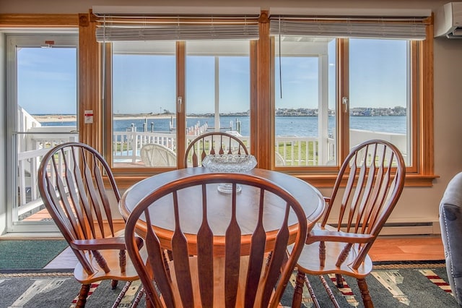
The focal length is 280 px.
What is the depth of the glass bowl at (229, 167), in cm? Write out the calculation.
Edge pixels: (202, 164), (256, 164)
True size ≈ 33.0 cm
Size in the image = 256 - 202 = 54 px
Distance from the camera = focal length × true size / size in the image = 280 × 33.0 / 54 = 171.1 cm
